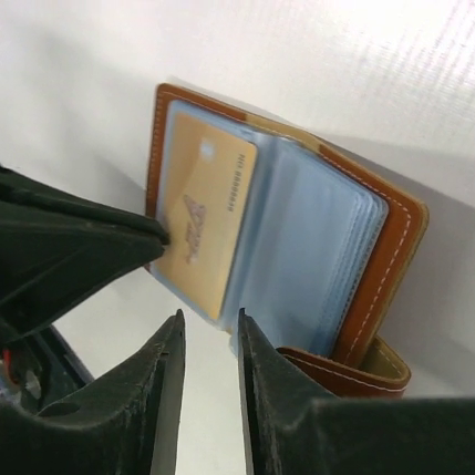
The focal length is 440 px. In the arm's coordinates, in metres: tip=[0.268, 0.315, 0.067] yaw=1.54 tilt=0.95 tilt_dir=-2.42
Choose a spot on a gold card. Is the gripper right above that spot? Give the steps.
Gold card: pixel (209, 166)
Where the gripper would land: (264, 305)
Offset right in the picture ≈ -0.037 m
Offset up in the picture ≈ 0.053 m
Picture right, in the arm's axes = (cos(yaw), sin(yaw)) = (cos(1.54), sin(1.54)) = (0.031, 1.000)
Picture up, in the arm's axes = (-sin(yaw), cos(yaw)) = (-1.000, 0.031)
Move = offset right × picture right + offset up × picture up = -0.037 × (0.031, 1.000) + 0.053 × (-1.000, 0.031) = (-0.054, -0.035) m
Goal = tip + move = (0.268, 0.315) + (-0.054, -0.035) = (0.214, 0.280) m
Length of the move = √((-0.054)² + (-0.035)²) = 0.064 m
Lined up (within 0.02 m)? 0.064 ≥ 0.02, so no
